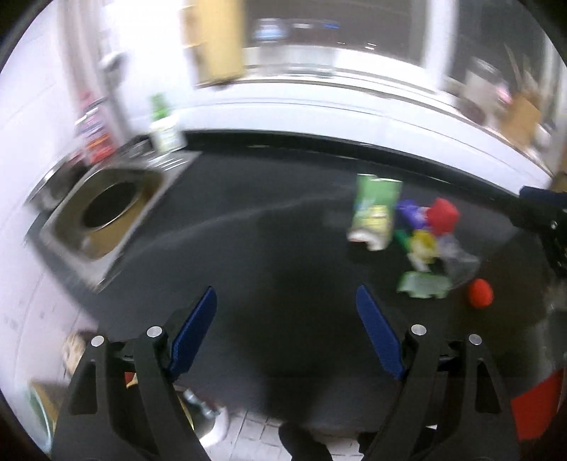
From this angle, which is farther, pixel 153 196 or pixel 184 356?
pixel 153 196

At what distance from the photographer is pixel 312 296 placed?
27.2 cm

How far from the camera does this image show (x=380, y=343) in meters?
0.078

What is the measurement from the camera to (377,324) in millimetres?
84

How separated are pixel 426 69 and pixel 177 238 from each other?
646mm

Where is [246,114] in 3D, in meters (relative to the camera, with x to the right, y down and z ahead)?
(-0.091, -0.282, 0.471)

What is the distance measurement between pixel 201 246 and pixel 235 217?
0.256 feet

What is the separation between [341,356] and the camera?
8.66 inches

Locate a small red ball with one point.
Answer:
(480,293)

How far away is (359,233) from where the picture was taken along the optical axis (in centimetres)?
30.2

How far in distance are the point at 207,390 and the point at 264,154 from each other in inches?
18.68

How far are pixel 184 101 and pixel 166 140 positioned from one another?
0.120m

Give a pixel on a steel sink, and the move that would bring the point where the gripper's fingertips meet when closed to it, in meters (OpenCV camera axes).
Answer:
[116,235], offset (-0.424, -0.021, 0.297)

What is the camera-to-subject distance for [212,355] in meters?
0.222

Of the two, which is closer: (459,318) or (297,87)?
(459,318)

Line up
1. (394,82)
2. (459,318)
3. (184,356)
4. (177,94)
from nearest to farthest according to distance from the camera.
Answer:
(184,356)
(459,318)
(394,82)
(177,94)

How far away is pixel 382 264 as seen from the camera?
0.298 metres

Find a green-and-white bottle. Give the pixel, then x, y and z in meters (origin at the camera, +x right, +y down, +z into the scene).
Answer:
(163, 131), at (-0.327, -0.266, 0.481)

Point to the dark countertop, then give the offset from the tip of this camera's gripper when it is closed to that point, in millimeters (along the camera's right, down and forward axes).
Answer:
(269,248), offset (-21, -7, 191)

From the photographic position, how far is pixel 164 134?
1.605 feet

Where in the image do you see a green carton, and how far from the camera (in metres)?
(376,213), 0.300 metres

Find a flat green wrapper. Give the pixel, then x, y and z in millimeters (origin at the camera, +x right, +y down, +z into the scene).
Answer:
[424, 285], at (199, 80, 256)

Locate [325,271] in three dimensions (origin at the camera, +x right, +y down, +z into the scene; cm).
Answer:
(5.8, 5.8, 29.5)
